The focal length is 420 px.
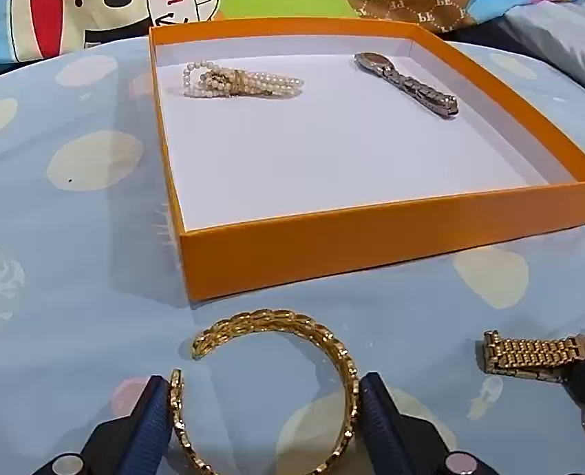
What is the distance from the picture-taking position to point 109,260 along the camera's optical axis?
5.91 inches

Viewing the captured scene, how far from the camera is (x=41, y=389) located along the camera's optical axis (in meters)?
0.112

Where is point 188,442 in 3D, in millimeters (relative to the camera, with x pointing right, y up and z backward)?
(-28, -57, -105)

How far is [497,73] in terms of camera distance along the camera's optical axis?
328 mm

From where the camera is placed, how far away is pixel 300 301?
0.475 feet

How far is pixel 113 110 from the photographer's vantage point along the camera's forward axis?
225 mm

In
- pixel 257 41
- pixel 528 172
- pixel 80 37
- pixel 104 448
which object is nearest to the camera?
pixel 104 448

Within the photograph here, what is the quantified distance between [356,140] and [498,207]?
0.089 m

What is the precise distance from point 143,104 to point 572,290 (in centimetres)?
24.5

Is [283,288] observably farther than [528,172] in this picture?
No

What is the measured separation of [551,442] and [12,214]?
237mm

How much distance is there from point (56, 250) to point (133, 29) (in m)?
0.276

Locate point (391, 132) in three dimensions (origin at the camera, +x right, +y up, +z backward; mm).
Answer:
(56, 59, -228)

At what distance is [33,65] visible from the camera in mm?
280

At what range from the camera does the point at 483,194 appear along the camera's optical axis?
0.472 feet

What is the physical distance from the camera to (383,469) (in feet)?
0.293

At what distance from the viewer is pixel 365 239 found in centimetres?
14.2

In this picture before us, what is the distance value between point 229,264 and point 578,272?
16.0 centimetres

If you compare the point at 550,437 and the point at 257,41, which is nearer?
the point at 550,437

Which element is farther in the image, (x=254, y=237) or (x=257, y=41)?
(x=257, y=41)

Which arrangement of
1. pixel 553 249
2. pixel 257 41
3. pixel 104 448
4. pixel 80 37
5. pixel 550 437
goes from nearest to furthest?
1. pixel 104 448
2. pixel 550 437
3. pixel 553 249
4. pixel 257 41
5. pixel 80 37

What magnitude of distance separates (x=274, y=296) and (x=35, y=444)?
3.69 inches

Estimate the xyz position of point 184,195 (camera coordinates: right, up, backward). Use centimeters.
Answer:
(-4.6, 1.8, -17.7)
